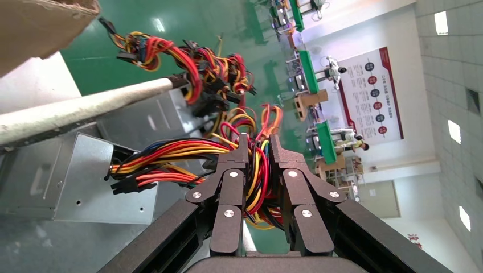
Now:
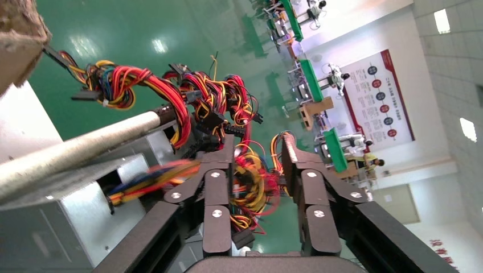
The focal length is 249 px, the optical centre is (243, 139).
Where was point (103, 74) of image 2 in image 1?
[140, 41]
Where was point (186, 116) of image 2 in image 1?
[198, 80]
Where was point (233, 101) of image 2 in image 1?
[233, 75]
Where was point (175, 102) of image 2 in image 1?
[190, 68]
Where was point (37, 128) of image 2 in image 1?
[64, 87]
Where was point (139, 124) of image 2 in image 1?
[156, 86]
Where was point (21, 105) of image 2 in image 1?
[52, 67]
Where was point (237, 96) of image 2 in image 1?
[236, 71]
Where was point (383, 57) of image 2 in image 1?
[381, 54]
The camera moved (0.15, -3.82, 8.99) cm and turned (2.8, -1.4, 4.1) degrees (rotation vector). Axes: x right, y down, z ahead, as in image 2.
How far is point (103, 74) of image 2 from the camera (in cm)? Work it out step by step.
Match in image 1: (140, 41)
Lens distortion: small
With the camera's turn undone = (140, 41) rotated by (-2.8, 1.4, -4.1) degrees = (143, 63)
Disparity in x = 143 - 103 = 40 px
Pixels from centre = 143 - 243 = -100 px
Depth = (focal length × move right - pixels from centre × move ahead) / disparity = (249 × 0.15 - (-100) × 8.99) / 40 = (37.35 - (-899)) / 40 = 936.35 / 40 = 23.4 cm
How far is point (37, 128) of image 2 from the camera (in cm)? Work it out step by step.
Match in image 1: (64, 87)
Lens distortion: small
With the camera's turn undone = (64, 87) rotated by (-2.8, 1.4, -4.1) degrees = (72, 113)
Disparity in x = 72 - 37 = 35 px
Pixels from centre = 72 - 243 = -171 px
Depth = (focal length × move right - pixels from centre × move ahead) / disparity = (249 × 0.15 - (-171) × 8.99) / 35 = (37.35 - (-1537.29)) / 35 = 1574.64 / 35 = 45.0 cm
